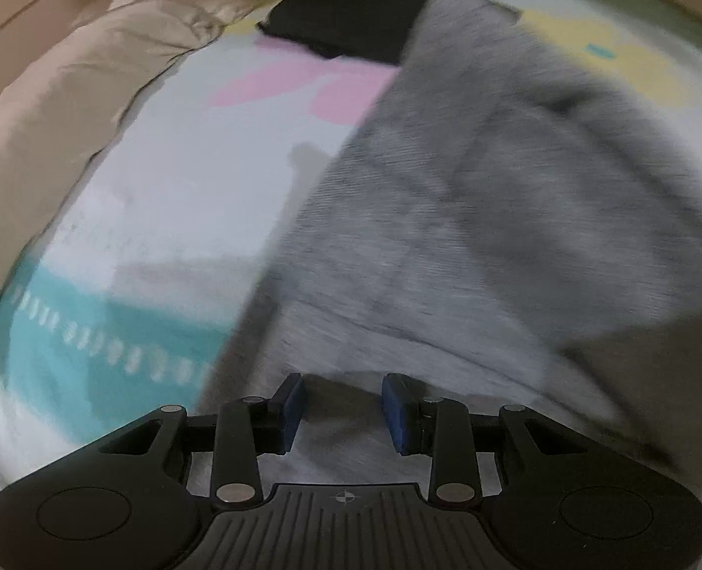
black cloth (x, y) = 349,9
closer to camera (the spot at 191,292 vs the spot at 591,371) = spot at 591,371
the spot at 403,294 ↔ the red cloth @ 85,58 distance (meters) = no red cloth in view
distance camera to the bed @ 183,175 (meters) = 0.271
